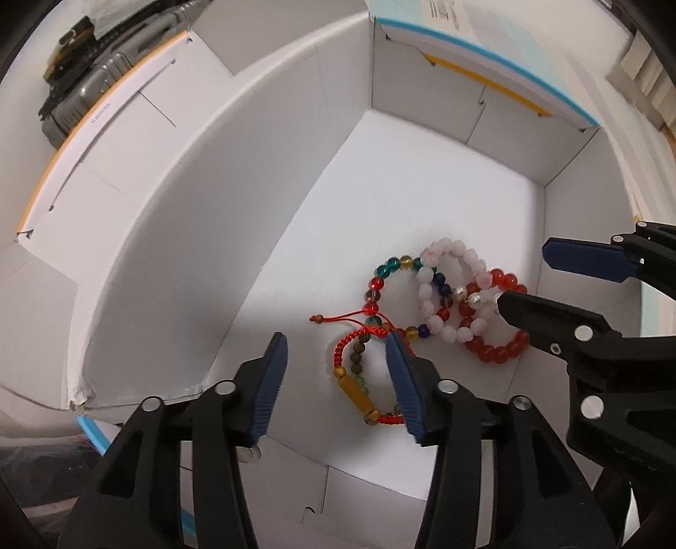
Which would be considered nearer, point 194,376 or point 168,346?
point 168,346

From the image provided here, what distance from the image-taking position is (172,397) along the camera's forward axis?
135 millimetres

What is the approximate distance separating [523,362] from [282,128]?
9.64 inches

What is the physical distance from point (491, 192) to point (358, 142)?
0.463ft

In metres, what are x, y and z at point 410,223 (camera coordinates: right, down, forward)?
(0.061, -0.044, 0.204)

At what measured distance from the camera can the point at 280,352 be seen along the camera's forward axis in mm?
106

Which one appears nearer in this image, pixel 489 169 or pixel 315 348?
pixel 315 348

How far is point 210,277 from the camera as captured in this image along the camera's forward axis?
0.141 meters

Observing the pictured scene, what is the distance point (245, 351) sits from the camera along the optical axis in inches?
7.11

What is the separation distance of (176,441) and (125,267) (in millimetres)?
70

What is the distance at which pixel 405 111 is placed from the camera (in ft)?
0.752

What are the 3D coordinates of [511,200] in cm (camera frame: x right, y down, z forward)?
(17.4, -7.7, 20.9)

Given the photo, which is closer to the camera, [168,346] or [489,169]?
[168,346]

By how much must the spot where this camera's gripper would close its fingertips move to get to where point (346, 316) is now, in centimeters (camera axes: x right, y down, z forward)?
(0.7, -0.7, 5.1)

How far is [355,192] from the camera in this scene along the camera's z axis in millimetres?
215

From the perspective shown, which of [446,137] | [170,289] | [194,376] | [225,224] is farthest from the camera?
[446,137]

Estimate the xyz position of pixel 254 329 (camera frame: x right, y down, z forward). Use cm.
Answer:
(-6.1, 3.9, 18.5)

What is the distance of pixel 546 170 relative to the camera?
0.191 m

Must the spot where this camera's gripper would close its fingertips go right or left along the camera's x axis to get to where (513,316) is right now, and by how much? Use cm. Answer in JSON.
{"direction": "right", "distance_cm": 7.9}

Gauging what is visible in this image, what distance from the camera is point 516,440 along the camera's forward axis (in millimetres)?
48

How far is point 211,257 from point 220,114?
0.078 meters

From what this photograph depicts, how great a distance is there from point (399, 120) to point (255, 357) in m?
0.270

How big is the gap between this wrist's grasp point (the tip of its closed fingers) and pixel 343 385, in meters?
0.041

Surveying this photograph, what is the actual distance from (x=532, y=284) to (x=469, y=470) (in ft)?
0.680

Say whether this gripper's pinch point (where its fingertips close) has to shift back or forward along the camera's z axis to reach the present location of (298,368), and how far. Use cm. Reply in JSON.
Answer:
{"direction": "forward", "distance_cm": 4.6}

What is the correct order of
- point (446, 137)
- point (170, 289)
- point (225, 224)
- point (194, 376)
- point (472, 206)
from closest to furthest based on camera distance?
point (170, 289), point (225, 224), point (194, 376), point (472, 206), point (446, 137)

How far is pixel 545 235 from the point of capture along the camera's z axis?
0.640 ft
